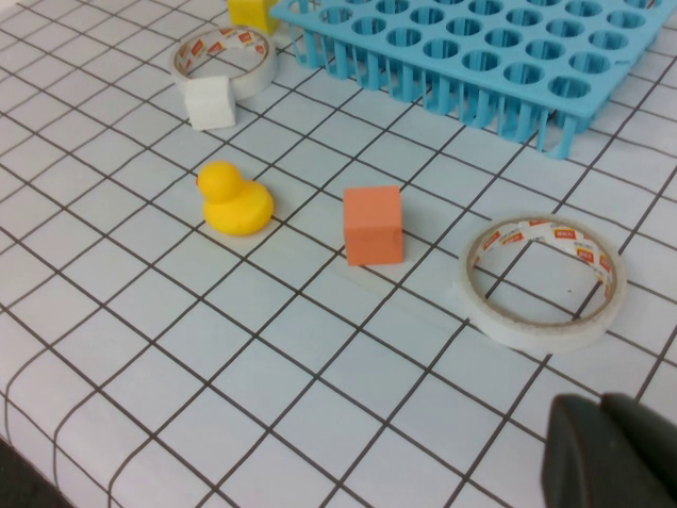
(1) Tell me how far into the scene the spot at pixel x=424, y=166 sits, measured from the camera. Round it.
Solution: 47 cm.
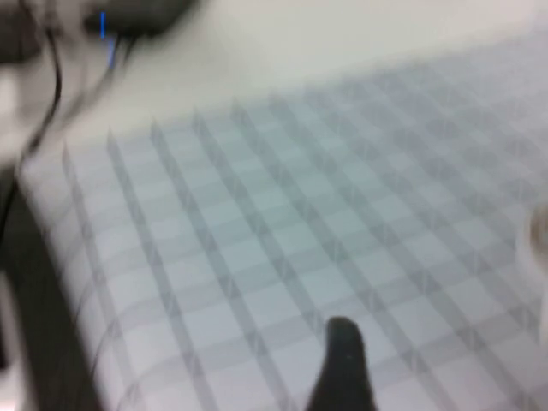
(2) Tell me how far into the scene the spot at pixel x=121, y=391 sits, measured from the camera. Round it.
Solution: 31 cm.
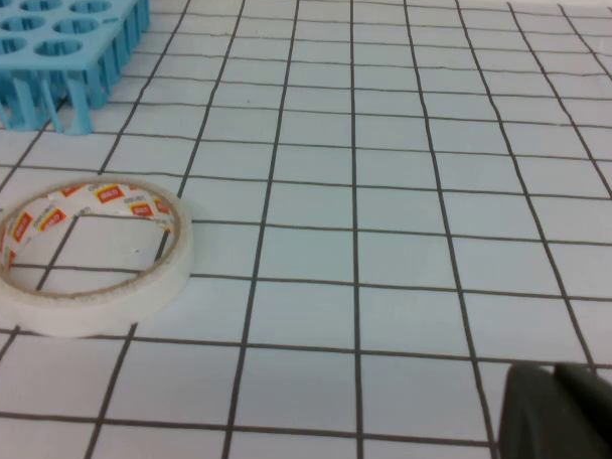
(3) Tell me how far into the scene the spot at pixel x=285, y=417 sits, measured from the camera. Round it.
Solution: 23 cm.
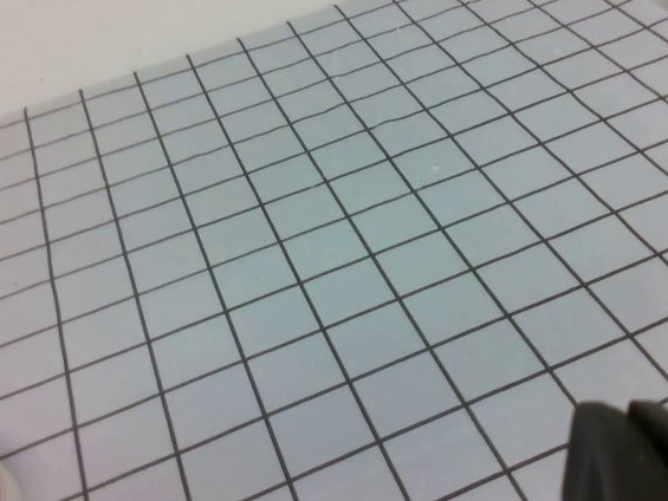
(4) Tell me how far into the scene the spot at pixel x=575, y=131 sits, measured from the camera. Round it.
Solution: 50 cm.
